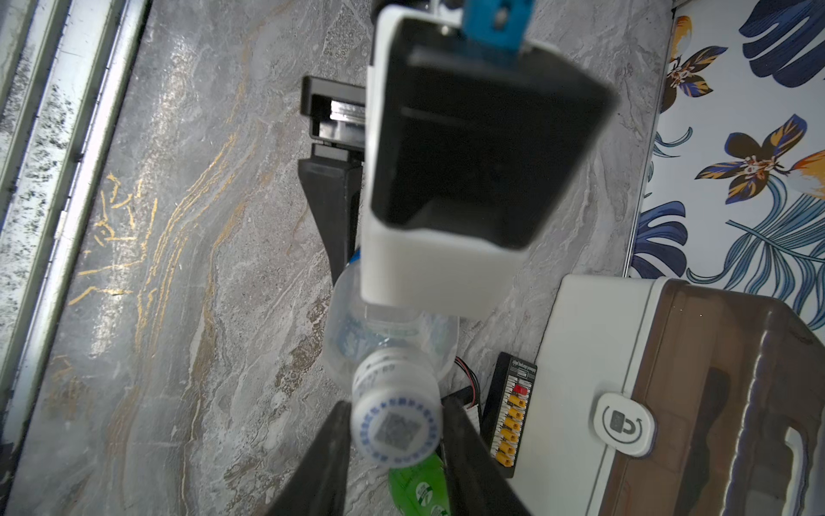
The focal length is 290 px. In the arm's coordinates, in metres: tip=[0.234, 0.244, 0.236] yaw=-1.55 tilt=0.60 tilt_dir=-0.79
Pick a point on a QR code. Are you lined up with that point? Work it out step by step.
QR code: pixel (396, 431)
Spot straight below the gripper: (401, 417)
Gap right in the picture ≈ -0.007 m
Gap up in the picture ≈ 0.004 m
Picture right, in the arm's axes = (cos(yaw), sin(yaw)) = (cos(-1.55), sin(-1.55)) = (0.021, -1.000)
Picture up, in the arm's axes = (-sin(yaw), cos(yaw)) = (1.000, 0.021)
Move = gap right · picture right + gap up · picture up = -0.007 · (0.021, -1.000) + 0.004 · (1.000, 0.021) = (0.004, 0.007) m
Goal = tip + move = (0.234, 0.244) + (0.004, 0.007) = (0.238, 0.251) m
Distance to move = √(0.004² + 0.007²) = 0.008 m
Lined up (within 0.02 m)? 0.008 < 0.02, so yes
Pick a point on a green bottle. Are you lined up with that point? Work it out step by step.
Green bottle: pixel (417, 482)
Spot straight below the gripper: (401, 417)
Gap right in the picture ≈ 0.103 m
Gap up in the picture ≈ -0.190 m
Picture right, in the arm's axes = (cos(yaw), sin(yaw)) = (cos(-1.55), sin(-1.55)) = (0.021, -1.000)
Picture up, in the arm's axes = (-sin(yaw), cos(yaw)) = (1.000, 0.021)
Move = gap right · picture right + gap up · picture up = 0.103 · (0.021, -1.000) + (-0.190) · (1.000, 0.021) = (-0.188, -0.107) m
Goal = tip + move = (0.234, 0.244) + (-0.188, -0.107) = (0.046, 0.137) m
Distance to move = √((-0.188)² + (-0.107)²) = 0.216 m
Lined up (within 0.02 m)? 0.216 ≥ 0.02, so no
